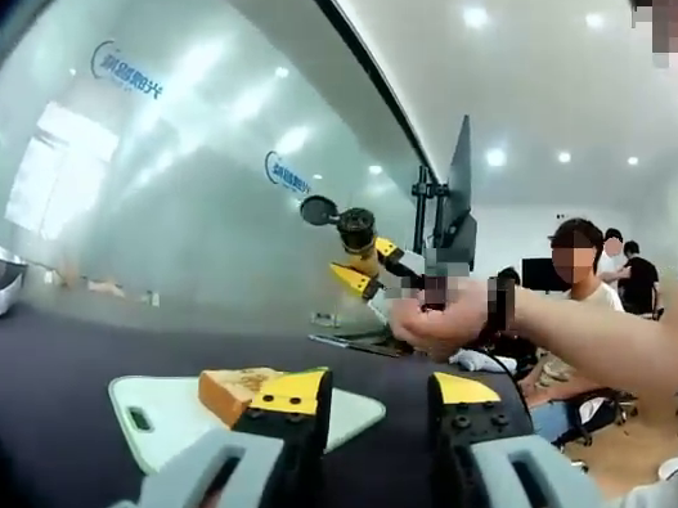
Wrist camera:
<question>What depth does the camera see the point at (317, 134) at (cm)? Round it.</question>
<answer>Its depth is about 106 centimetres.</answer>
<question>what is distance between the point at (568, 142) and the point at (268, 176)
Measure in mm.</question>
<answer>approx 2514 millimetres</answer>
